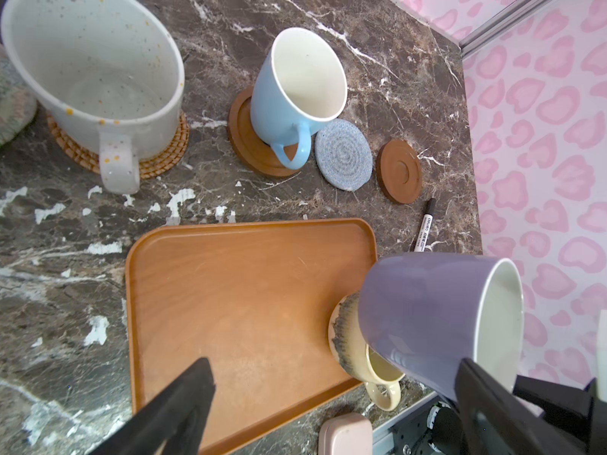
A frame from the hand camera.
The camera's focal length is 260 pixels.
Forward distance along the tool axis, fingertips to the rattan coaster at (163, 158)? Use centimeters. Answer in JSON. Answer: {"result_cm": 19.9}
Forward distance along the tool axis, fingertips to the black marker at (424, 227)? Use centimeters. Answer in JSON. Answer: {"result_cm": 36.1}
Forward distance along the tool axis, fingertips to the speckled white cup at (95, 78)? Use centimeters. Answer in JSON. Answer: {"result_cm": 18.9}
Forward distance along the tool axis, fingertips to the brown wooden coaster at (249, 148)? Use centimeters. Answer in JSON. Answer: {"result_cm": 25.2}
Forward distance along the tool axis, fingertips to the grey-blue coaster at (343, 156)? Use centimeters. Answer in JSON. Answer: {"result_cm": 33.0}
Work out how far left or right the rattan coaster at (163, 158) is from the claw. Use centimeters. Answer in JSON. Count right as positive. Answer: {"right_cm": -17.2}
